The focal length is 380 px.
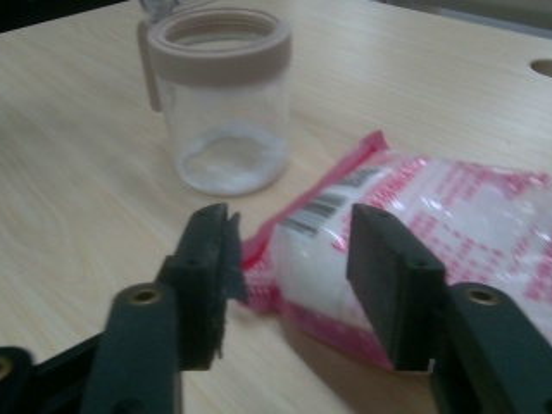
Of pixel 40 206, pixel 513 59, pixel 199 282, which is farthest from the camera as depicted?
pixel 513 59

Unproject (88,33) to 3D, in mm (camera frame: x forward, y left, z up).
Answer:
(460, 238, 221)

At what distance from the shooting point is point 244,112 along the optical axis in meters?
0.205

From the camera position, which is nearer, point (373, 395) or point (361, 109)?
point (373, 395)

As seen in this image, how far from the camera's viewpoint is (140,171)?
10.30 inches

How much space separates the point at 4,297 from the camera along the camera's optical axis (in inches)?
7.42

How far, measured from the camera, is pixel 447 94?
0.337 m

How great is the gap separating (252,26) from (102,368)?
21.3 cm

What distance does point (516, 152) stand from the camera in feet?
0.901

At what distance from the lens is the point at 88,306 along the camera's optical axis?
0.606 feet

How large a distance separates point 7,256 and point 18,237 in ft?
0.047

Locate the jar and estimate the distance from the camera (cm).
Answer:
(223, 107), 19.9 cm

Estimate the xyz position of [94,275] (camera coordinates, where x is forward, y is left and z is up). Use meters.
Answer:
(0.198, 0.099, -0.037)

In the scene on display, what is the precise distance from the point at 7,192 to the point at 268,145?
184 mm

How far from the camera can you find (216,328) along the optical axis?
0.250 feet

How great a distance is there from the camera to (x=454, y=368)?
2.73 inches

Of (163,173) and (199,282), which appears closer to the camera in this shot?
(199,282)
